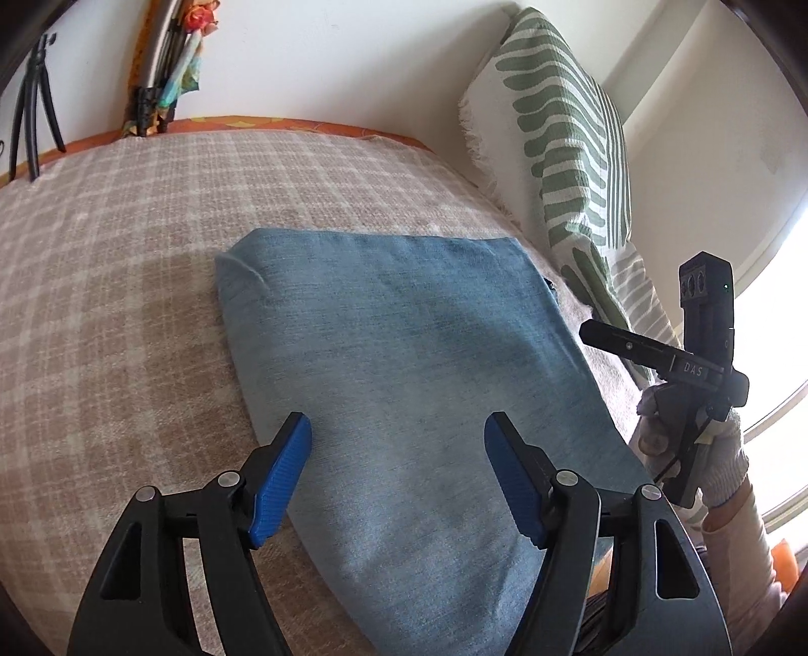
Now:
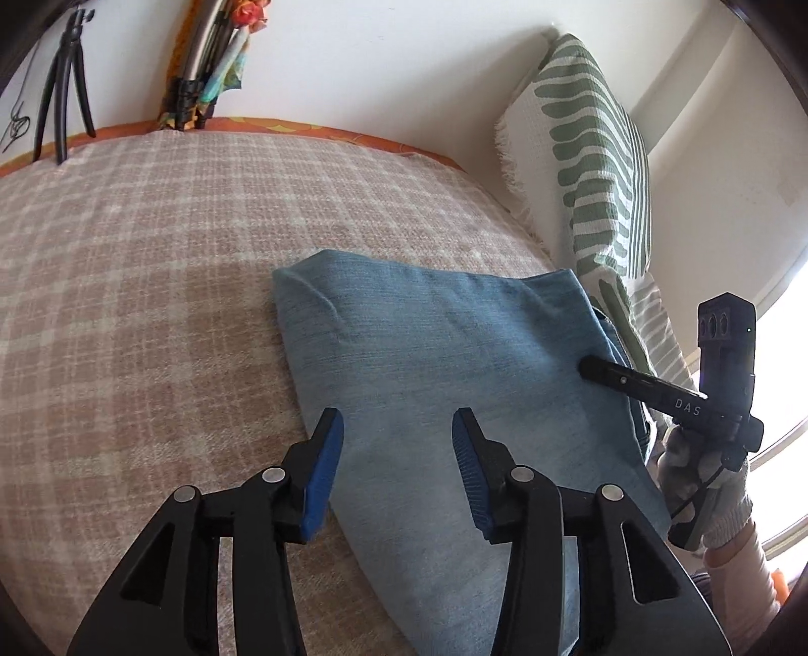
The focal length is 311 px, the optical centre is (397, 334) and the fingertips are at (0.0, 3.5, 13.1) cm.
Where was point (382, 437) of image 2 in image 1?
[310, 397]
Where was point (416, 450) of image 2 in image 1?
[351, 409]
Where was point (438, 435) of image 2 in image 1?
[375, 393]
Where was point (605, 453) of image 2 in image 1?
[573, 415]
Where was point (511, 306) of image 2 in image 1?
[458, 264]
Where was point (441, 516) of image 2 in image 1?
[377, 485]
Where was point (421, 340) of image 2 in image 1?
[351, 301]
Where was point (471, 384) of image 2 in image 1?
[409, 343]
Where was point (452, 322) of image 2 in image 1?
[386, 282]
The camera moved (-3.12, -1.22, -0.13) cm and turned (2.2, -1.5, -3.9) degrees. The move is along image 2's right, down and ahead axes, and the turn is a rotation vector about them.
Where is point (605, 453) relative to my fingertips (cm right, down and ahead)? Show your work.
In image 1: (573, 415)
Lens distortion: too large to triangulate
Depth by eye ≈ 17.6 cm
Right of the camera ≈ 15.0 cm
Down from the camera ≈ 8.6 cm
From the fingertips = (right, down, depth) − fingertips = (15.0, 8.6, 17.6) − (0.0, 3.5, 13.1) = (15.0, 5.1, 4.5) cm
Would closing now pinch that exact spot? no
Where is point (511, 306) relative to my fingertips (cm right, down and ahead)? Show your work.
In image 1: (458, 264)
Lens distortion: too large to triangulate
Depth by eye ≈ 21.2 cm
Right of the camera ≈ 8.2 cm
Down from the camera ≈ -2.0 cm
From the fingertips = (right, down, depth) − fingertips = (8.2, -2.0, 21.2) − (0.0, 3.5, 13.1) = (8.2, -5.5, 8.1) cm
Would closing now pinch that exact spot? no
